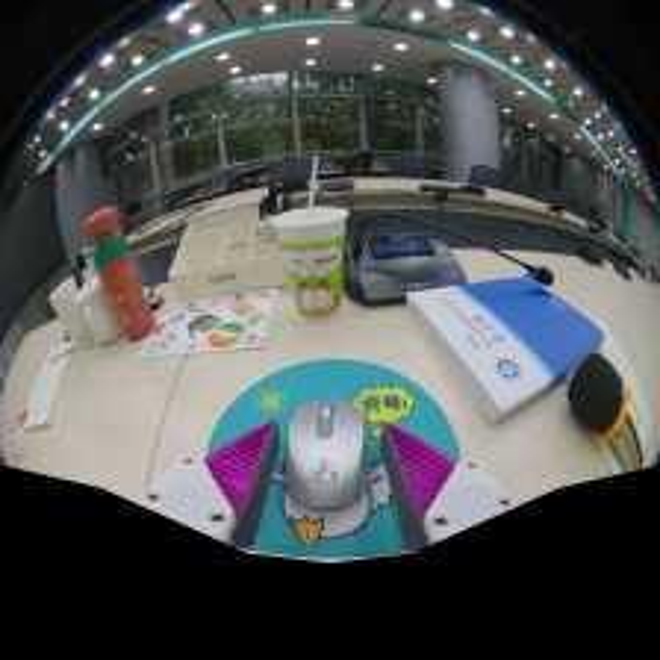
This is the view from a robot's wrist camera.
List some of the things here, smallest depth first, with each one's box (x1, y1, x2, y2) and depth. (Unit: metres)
- teal mouse pad: [206, 359, 460, 560]; 0.140 m
- blue and white book: [407, 274, 604, 421]; 0.242 m
- green paper cup: [271, 206, 348, 321]; 0.265 m
- black round foam object: [536, 265, 554, 286]; 0.315 m
- black conference microphone: [418, 183, 554, 286]; 0.317 m
- sticker sheet: [141, 289, 277, 357]; 0.354 m
- beige storage box: [168, 209, 286, 301]; 0.418 m

